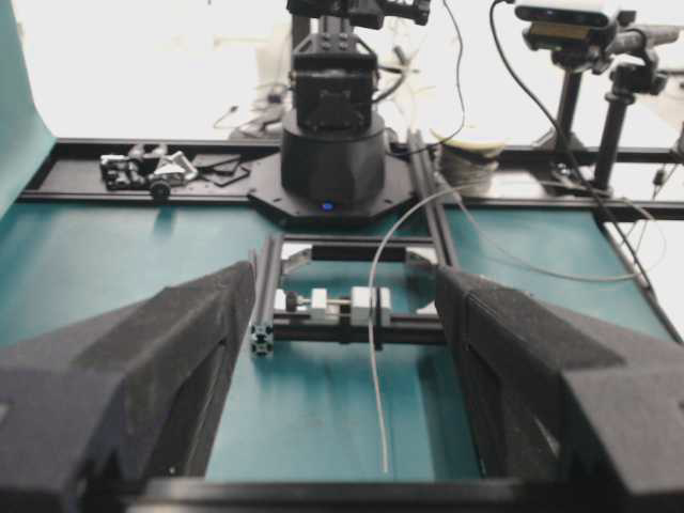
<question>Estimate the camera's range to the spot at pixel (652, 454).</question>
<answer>Around 8.7 centimetres</answer>
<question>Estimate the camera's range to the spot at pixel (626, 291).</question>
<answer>Around 67.4 centimetres</answer>
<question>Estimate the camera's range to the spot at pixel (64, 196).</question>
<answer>Around 80.7 centimetres</answer>
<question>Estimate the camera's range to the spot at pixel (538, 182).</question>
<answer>Around 84.6 centimetres</answer>
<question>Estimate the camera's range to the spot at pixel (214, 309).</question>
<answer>Around 14.0 centimetres</answer>
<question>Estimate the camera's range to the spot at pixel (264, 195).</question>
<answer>Around 78.5 centimetres</answer>
